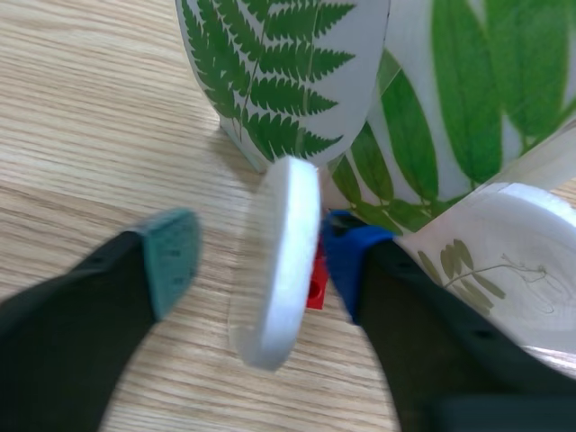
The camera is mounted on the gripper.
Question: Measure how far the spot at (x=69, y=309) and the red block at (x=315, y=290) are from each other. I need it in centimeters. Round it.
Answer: 10 cm

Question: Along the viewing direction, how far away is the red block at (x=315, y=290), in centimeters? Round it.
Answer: 15 cm

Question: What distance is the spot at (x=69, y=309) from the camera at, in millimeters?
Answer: 61 mm

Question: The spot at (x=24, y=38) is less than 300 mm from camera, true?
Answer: yes

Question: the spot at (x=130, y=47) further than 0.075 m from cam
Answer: yes

